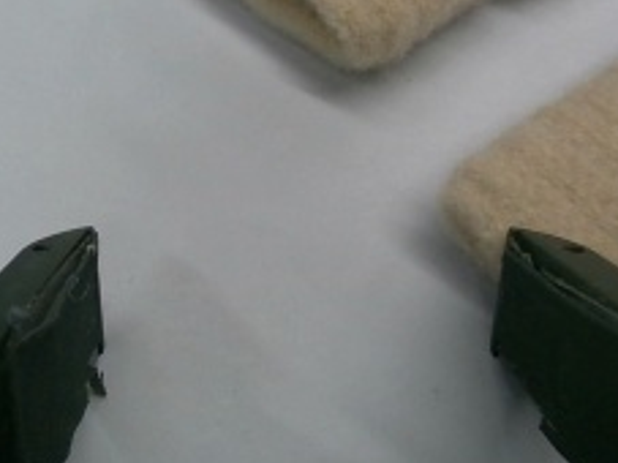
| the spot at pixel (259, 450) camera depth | 9.5 cm |
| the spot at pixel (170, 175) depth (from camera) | 12.0 cm |
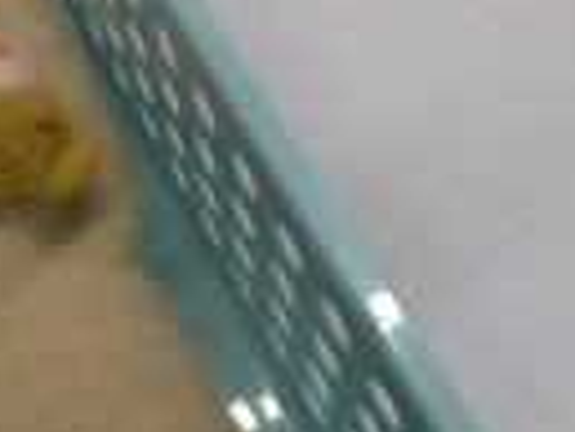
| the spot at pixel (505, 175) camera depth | 24.3 cm |
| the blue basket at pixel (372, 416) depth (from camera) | 15.7 cm |
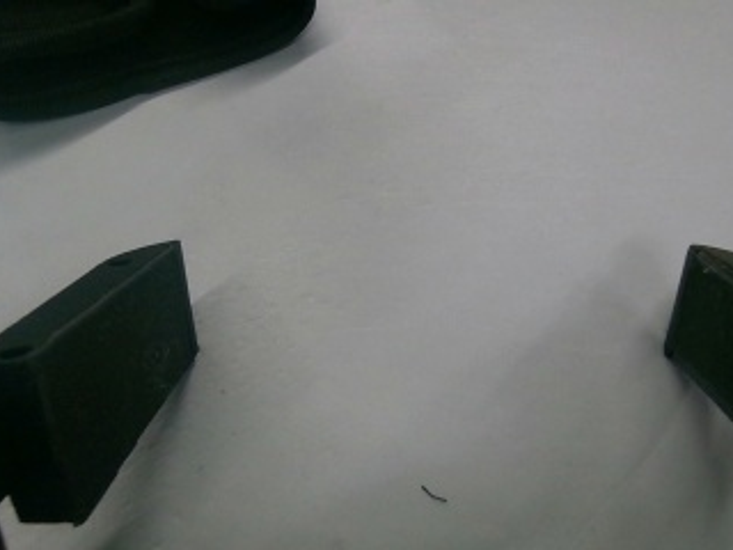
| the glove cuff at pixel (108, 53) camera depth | 12.2 cm |
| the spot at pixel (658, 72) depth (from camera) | 12.2 cm |
